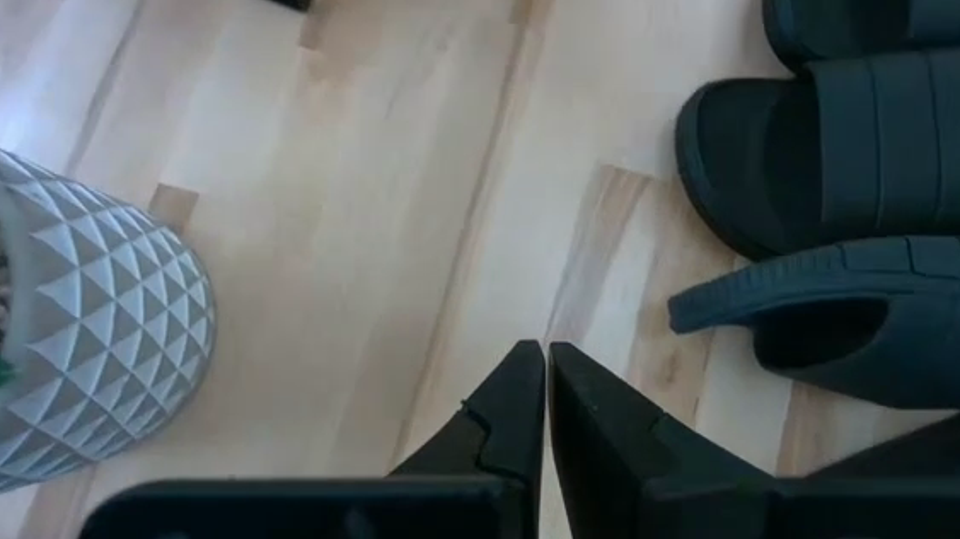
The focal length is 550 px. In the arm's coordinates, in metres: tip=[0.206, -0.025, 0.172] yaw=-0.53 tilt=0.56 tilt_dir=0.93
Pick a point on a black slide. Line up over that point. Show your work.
Black slide: at (890, 319)
Where the gripper would land: (495, 378)
Error right in the picture ≈ 0.139 m
Error up in the picture ≈ 0.019 m
Picture right, in the arm's axes = (cos(yaw), sin(yaw)) = (cos(-0.53), sin(-0.53)) = (0.863, -0.506)
Picture up, in the arm's axes = (-sin(yaw), cos(yaw)) = (0.506, 0.863)
Move = error right × picture right + error up × picture up = 0.139 × (0.863, -0.506) + 0.019 × (0.506, 0.863) = (0.130, -0.054) m
Goal = tip + move = (0.206, -0.025) + (0.130, -0.054) = (0.336, -0.079) m
Length of the move = √(0.130² + (-0.054)²) = 0.141 m
Lined up before moving (within 0.02 m)? 0.141 ≥ 0.02, so no
